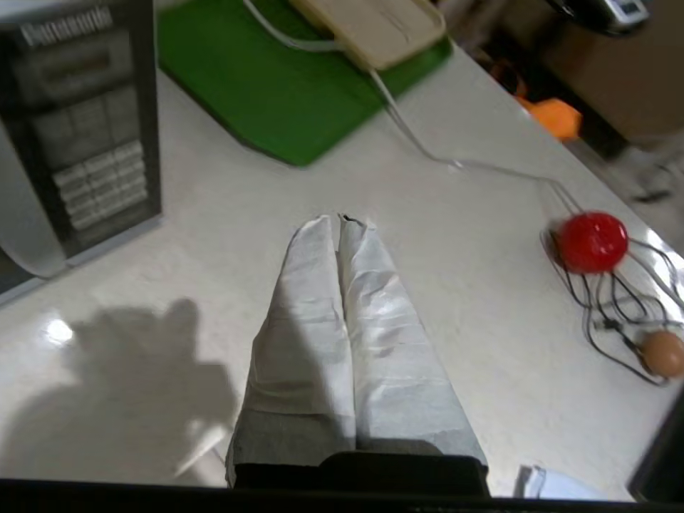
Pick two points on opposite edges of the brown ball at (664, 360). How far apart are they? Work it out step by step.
Physical size ≈ 5.8 cm
Endpoints: (660, 329), (667, 379)
Apparent size = √((667 − 660)² + (379 − 329)²) = 50 px
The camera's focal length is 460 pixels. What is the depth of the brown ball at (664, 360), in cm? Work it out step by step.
Distance from the camera = focal length × physical size / apparent size = 460 × 5.8 / 50 = 53.4 cm
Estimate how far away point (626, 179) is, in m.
1.858
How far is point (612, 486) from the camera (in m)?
0.482
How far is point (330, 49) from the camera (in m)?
0.656
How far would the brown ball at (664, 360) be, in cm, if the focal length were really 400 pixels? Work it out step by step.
Distance from the camera = focal length × physical size / apparent size = 400 × 5.8 / 50 = 46.4 cm
